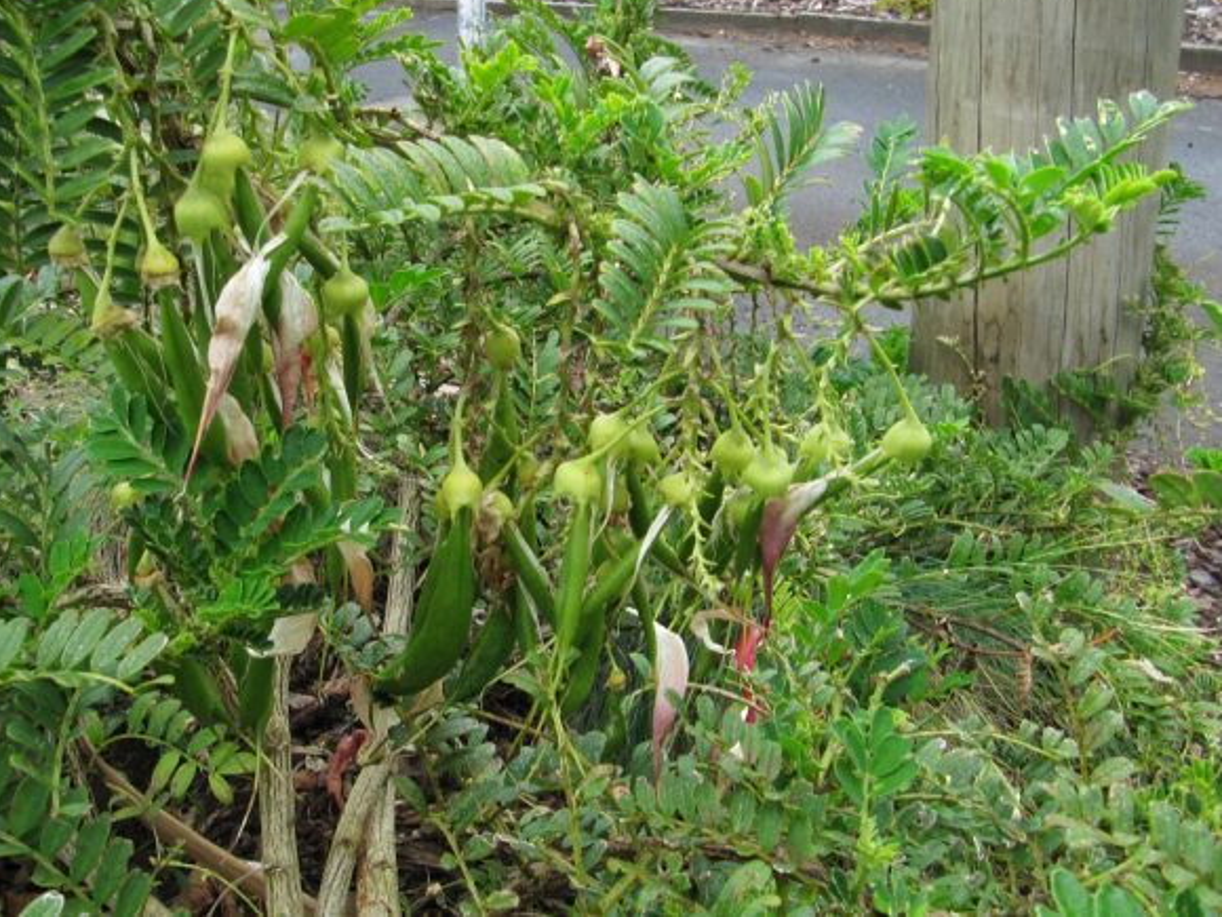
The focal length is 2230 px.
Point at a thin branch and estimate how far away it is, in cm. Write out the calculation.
Position in the image: (186, 835)
Endpoints: (83, 747), (300, 911)
Apparent size = sqrt((300 - 83)**2 + (911 - 747)**2) = 272 px
Real size ~ 10.0 cm
Distance = focal length * real size / apparent size = 2230 * 10.0 / 272 = 82.0 cm
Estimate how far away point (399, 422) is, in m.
0.952
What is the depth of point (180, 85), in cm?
78.0
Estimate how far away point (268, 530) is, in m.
0.752
